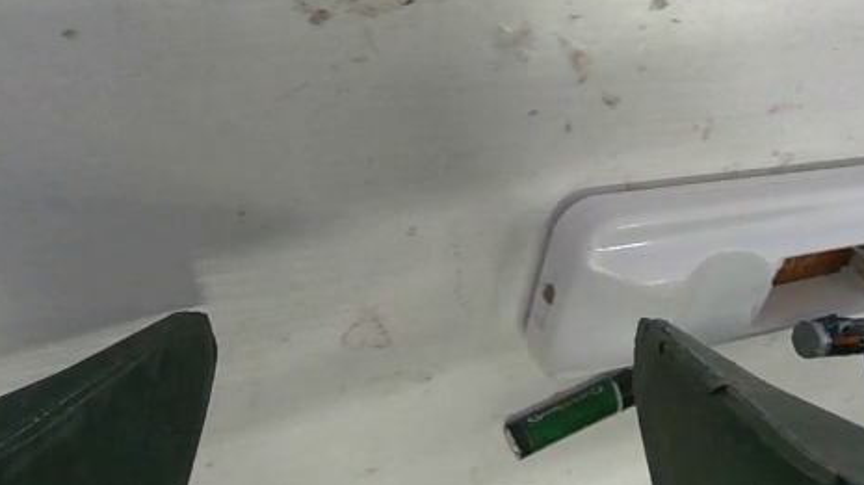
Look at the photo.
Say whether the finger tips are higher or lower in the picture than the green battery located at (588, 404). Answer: Higher
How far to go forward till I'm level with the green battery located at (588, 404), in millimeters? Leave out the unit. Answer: 28
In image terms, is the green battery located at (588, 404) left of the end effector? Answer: Nope
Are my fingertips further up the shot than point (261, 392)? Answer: Yep
